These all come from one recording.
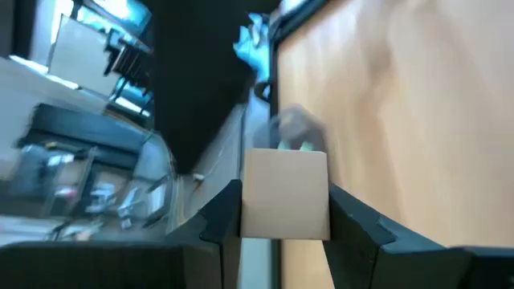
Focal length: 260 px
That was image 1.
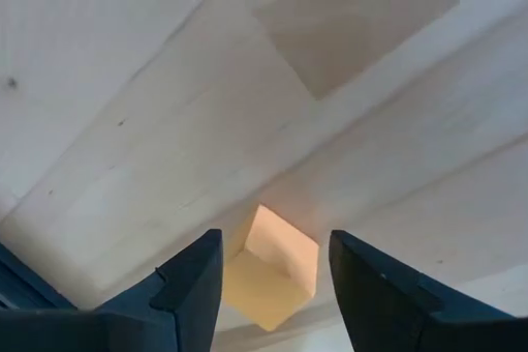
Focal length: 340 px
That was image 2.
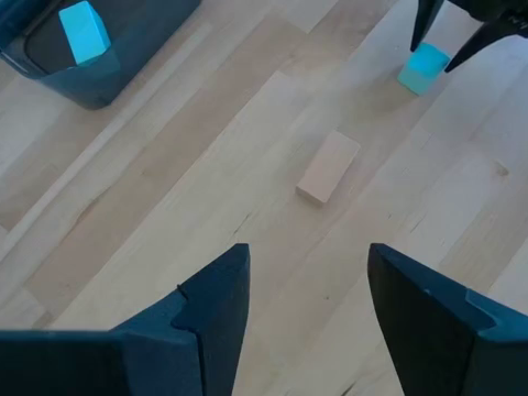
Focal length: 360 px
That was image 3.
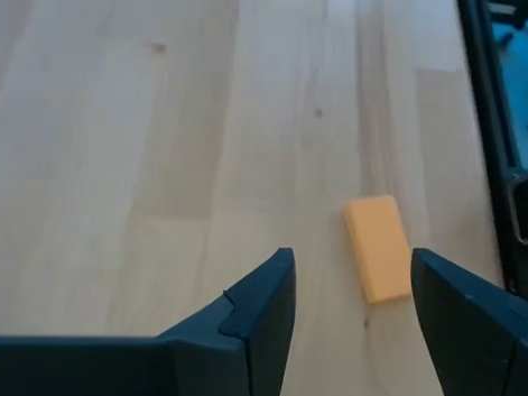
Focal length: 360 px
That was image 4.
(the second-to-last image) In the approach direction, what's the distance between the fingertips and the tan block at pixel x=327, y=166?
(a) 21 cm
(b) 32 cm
a
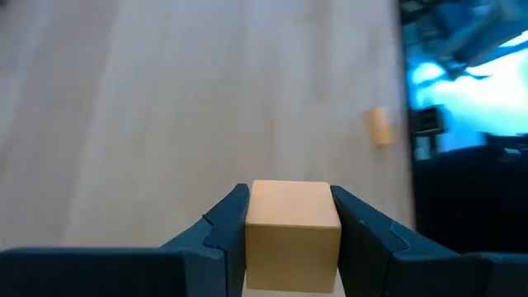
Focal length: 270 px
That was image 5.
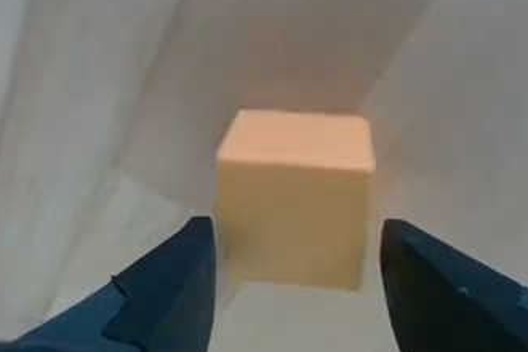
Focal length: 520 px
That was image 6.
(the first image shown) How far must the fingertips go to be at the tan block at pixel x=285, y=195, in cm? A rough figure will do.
2 cm
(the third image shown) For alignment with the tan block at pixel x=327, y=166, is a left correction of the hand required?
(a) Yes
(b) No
b
